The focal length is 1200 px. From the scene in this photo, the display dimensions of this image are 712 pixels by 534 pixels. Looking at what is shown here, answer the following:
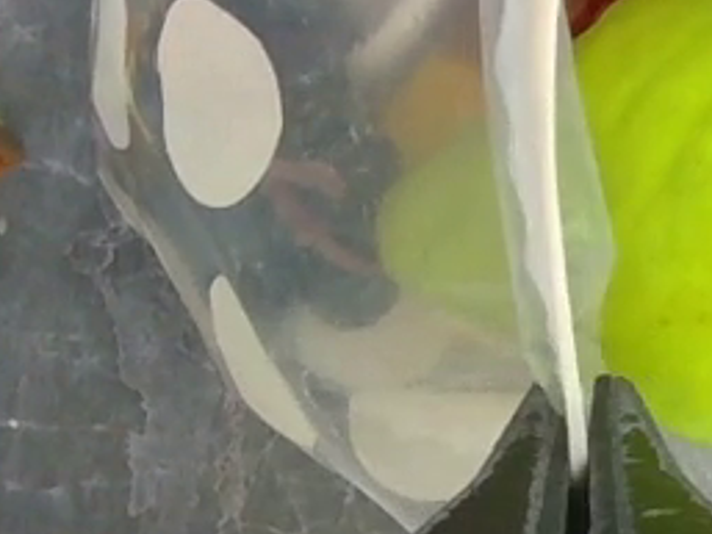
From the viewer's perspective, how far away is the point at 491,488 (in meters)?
0.105

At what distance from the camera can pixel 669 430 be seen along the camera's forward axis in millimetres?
175

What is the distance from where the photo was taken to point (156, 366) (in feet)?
1.018

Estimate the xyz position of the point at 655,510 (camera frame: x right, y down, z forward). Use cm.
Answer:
(2.5, 2.0, 9.5)

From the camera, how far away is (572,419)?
0.402 feet

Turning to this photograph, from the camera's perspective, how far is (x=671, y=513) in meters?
0.095

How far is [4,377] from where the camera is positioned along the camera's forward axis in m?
0.311

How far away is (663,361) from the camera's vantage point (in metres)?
0.165

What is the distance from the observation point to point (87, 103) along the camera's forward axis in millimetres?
313

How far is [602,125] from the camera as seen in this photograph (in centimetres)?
16.4
